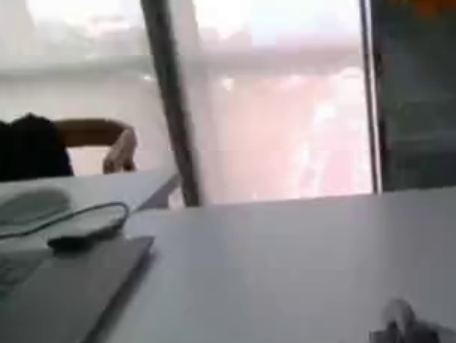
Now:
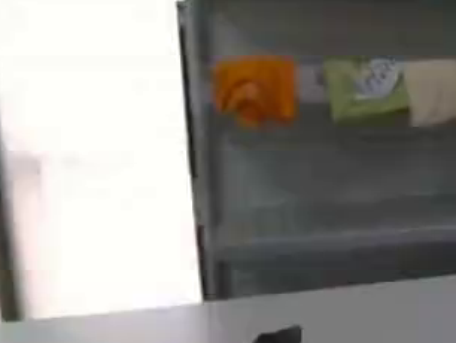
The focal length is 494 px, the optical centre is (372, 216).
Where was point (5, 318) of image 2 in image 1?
[189, 206]
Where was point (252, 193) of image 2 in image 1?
[411, 88]
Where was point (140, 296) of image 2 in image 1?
[300, 189]
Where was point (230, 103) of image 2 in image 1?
out of view
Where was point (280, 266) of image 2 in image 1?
[437, 163]
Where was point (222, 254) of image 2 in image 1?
[396, 148]
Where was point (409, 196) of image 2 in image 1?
out of view
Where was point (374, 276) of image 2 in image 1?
out of view
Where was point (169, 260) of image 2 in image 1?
[325, 156]
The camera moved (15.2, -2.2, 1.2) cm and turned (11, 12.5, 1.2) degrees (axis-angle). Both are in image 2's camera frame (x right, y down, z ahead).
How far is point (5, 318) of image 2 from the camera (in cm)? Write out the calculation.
Same point in image 1: (189, 206)
Lens distortion: too large to triangulate
Estimated depth ≈ 162.6 cm
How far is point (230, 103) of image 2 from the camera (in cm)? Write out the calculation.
Same point in image 1: out of view, so can't triangulate
Estimated depth ≈ 109.9 cm
